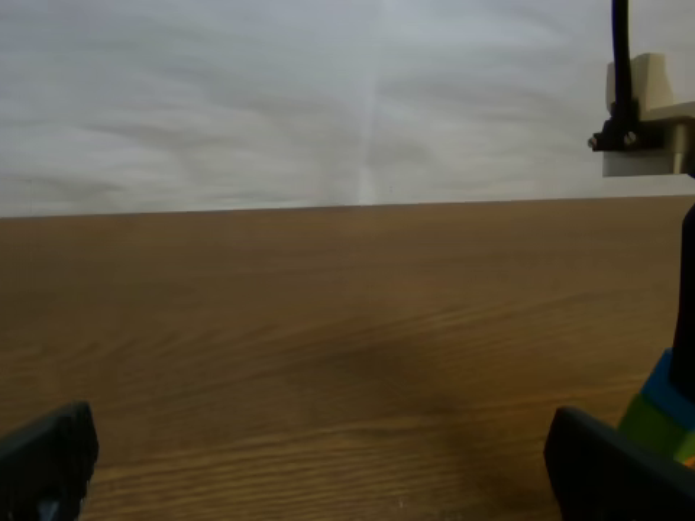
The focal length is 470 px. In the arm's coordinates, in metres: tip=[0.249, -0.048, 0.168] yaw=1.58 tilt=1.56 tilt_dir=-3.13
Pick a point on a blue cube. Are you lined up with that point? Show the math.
Blue cube: at (687, 410)
Spot straight below the gripper: below the image
Offset right in the image ≈ 0.170 m
Offset up in the image ≈ 0.099 m
Image right, in the arm's axes = (cos(yaw), sin(yaw)) = (cos(1.58), sin(1.58)) = (-0.009, 1.000)
Image up, in the arm's axes = (-sin(yaw), cos(yaw)) = (-1.000, -0.009)
Move = offset right * image right + offset up * image up = 0.170 * (-0.009, 1.000) + 0.099 * (-1.000, -0.009) = (-0.101, 0.169) m
Target = tip + move = (0.249, -0.048) + (-0.101, 0.169) = (0.148, 0.121) m
Length of the move = sqrt((-0.101)^2 + 0.169^2) = 0.197 m
Lined up (within 0.02 m)? 0.197 >= 0.02, so no
